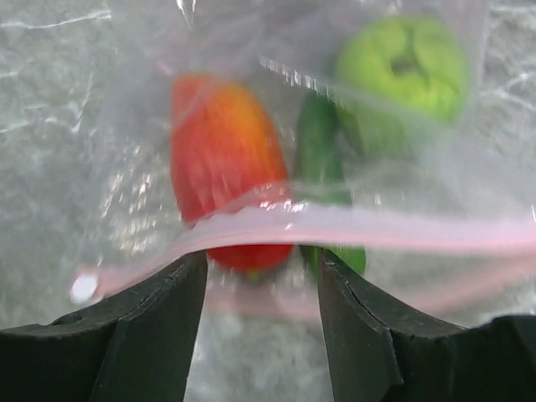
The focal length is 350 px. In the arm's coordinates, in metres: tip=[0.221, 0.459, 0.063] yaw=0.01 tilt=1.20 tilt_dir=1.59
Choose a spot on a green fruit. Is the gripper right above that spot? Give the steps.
Green fruit: at (406, 62)
Where the gripper would land: (262, 263)
Error right in the picture: about 0.072 m
Error up in the picture: about 0.099 m
Picture right, in the arm's axes = (cos(yaw), sin(yaw)) = (cos(0.01), sin(0.01)) = (1.000, 0.010)
Picture up, in the arm's axes = (-sin(yaw), cos(yaw)) = (-0.010, 1.000)
Move = error right * picture right + error up * picture up = 0.072 * (1.000, 0.010) + 0.099 * (-0.010, 1.000) = (0.071, 0.100) m
New position = tip + move = (0.221, 0.459) + (0.071, 0.100) = (0.292, 0.559) m
Distance to move = sqrt(0.071^2 + 0.100^2) = 0.123 m
Lined up (within 0.02 m)? 0.123 >= 0.02, so no
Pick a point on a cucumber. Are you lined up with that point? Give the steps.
Cucumber: at (318, 163)
Where the gripper would land: (262, 263)
Error right in the picture: about 0.029 m
Error up in the picture: about 0.059 m
Picture right, in the arm's axes = (cos(yaw), sin(yaw)) = (cos(0.01), sin(0.01)) = (1.000, 0.010)
Picture up, in the arm's axes = (-sin(yaw), cos(yaw)) = (-0.010, 1.000)
Move = error right * picture right + error up * picture up = 0.029 * (1.000, 0.010) + 0.059 * (-0.010, 1.000) = (0.028, 0.059) m
New position = tip + move = (0.221, 0.459) + (0.028, 0.059) = (0.249, 0.518) m
Distance to move = sqrt(0.028^2 + 0.059^2) = 0.065 m
Lined up (within 0.02 m)? 0.065 >= 0.02, so no
